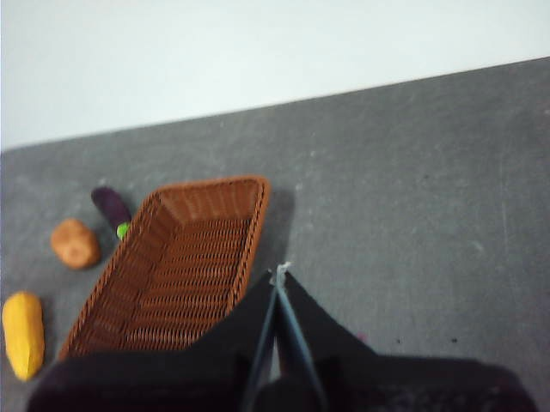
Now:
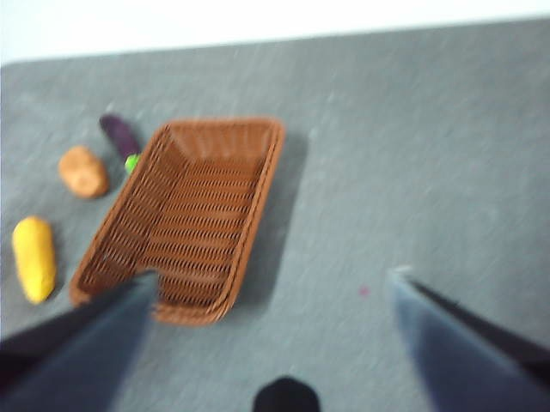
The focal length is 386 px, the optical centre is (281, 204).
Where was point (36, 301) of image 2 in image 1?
[24, 378]
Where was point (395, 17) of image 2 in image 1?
[365, 79]
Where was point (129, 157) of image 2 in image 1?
[120, 225]
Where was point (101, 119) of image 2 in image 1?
[94, 193]
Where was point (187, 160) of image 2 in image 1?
[178, 223]
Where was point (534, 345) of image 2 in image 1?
on the gripper
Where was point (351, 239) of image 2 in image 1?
[343, 286]
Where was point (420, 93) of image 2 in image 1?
[395, 143]
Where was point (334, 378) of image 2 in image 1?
out of view
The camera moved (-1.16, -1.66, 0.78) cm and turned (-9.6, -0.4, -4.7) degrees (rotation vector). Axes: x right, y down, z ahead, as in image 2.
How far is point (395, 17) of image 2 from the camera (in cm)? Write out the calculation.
In image 1: (365, 79)
Lens distortion: small
Without the rotation = (365, 79) rotated by (9.6, 0.4, 4.7) degrees = (387, 11)
Shift in x = 387 - 395 = -8 px, too small to triangulate
Depth by eye ≈ 67.5 cm
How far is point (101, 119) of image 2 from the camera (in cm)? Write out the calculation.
In image 1: (94, 193)
Lens distortion: small
Without the rotation = (94, 193) rotated by (9.6, 0.4, 4.7) degrees = (97, 112)
Shift in y = 112 - 119 = -7 px, too small to triangulate
Depth by eye ≈ 62.9 cm
